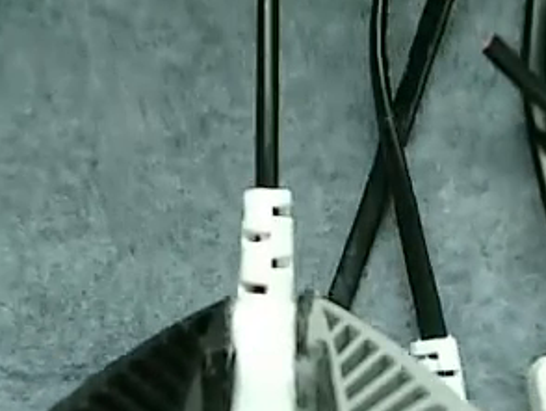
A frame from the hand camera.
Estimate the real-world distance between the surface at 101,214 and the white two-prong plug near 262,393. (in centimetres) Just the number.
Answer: 7.5
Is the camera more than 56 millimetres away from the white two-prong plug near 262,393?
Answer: yes
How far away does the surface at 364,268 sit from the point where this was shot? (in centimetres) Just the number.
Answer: 16.9
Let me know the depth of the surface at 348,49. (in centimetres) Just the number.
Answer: 17.8
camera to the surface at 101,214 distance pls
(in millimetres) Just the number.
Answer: 181
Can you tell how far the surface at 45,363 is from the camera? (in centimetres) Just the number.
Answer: 17.8
